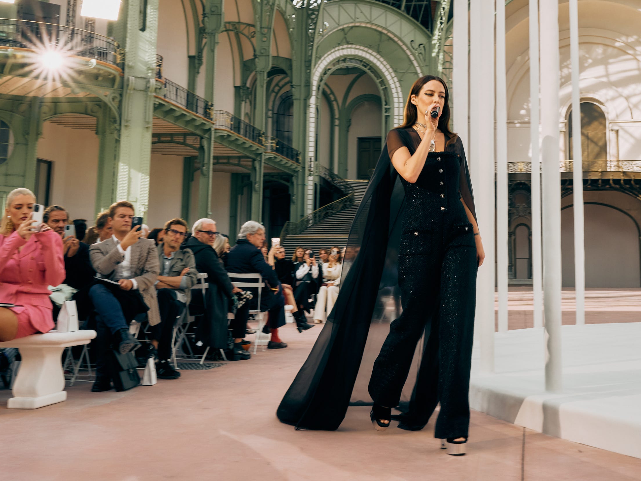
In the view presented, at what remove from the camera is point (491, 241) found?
3.39 meters

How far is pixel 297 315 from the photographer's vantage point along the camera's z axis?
28.3ft

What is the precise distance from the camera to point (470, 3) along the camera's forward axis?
149 inches

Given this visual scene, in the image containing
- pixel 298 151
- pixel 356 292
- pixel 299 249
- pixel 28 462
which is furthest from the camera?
pixel 298 151

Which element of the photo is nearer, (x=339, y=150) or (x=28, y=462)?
(x=28, y=462)

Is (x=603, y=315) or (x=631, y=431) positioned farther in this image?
(x=603, y=315)

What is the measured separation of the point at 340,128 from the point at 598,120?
1272 cm

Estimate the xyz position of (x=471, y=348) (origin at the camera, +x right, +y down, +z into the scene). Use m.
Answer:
(0.63, 0.45, 2.39)

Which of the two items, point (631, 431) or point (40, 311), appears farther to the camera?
point (40, 311)

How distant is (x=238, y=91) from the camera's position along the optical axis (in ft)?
75.1

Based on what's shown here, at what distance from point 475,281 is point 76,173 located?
16063mm

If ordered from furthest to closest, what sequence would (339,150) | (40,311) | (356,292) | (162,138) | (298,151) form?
(339,150)
(298,151)
(162,138)
(40,311)
(356,292)

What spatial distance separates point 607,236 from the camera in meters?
26.4

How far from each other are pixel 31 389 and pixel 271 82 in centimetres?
2544

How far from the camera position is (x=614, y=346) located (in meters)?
4.60

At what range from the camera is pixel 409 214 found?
2530 millimetres

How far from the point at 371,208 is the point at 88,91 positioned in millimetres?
12621

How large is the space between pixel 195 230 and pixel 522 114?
959 inches

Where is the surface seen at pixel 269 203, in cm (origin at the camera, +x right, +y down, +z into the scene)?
(-248, -179, 2737)

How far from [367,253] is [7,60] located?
12.6 m

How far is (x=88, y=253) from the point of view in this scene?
4.60 meters

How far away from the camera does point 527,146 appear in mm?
26261

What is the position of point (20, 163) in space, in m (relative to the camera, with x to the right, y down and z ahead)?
(-7.57, -1.94, 14.10)
